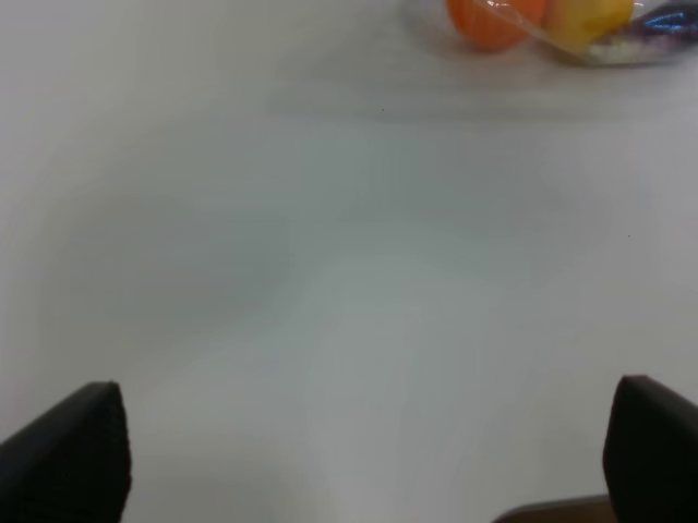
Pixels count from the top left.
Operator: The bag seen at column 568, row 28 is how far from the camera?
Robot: About 514 mm
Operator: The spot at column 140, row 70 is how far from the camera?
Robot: About 552 mm
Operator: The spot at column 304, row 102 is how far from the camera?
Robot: About 534 mm
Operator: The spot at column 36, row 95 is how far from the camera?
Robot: About 534 mm
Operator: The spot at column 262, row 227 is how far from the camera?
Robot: About 471 mm
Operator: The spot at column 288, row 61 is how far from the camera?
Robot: About 561 mm
